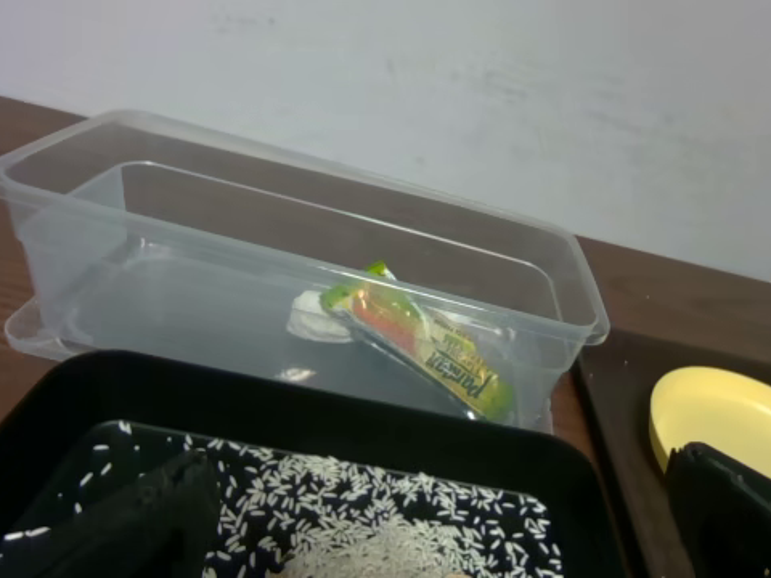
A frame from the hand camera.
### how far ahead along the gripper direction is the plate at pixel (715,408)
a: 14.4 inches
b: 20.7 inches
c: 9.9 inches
c

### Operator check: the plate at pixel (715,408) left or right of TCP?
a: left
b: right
b

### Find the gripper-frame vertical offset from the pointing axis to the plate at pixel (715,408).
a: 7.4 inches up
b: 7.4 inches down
b

